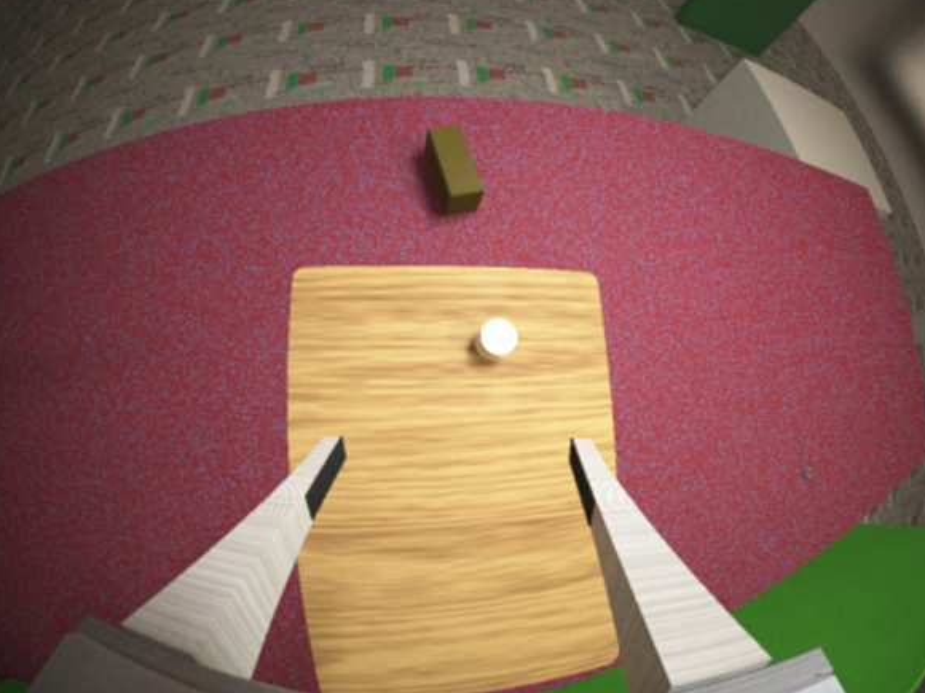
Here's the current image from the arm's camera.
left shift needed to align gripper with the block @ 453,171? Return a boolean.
true
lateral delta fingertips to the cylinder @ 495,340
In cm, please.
The off-center distance of the cylinder @ 495,340 from the gripper centerline is 1.5 centimeters right.
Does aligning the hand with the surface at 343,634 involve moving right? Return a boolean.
false
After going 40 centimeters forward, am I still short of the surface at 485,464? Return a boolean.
false
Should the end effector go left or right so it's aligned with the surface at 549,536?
With the gripper as reference, the surface at 549,536 sits to the right.
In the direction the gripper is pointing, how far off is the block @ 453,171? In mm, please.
The along-axis distance from the fingertips to the block @ 453,171 works out to 267 millimeters.
